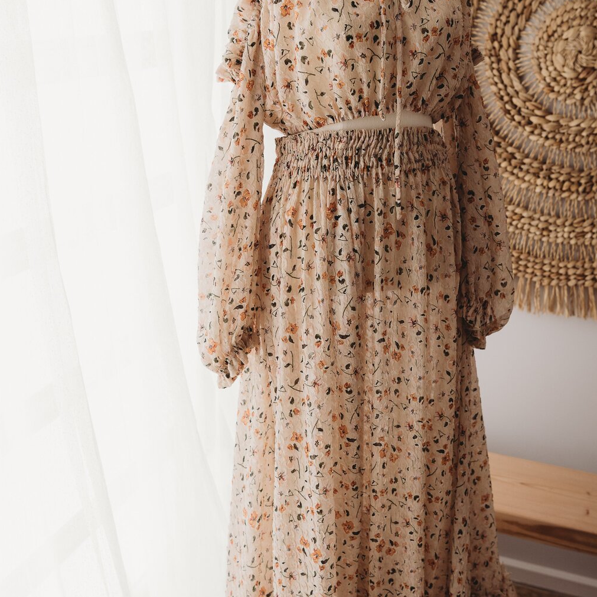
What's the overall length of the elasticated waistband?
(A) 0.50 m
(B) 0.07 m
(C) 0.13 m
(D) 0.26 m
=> (D)
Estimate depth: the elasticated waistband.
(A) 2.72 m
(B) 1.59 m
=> (B)
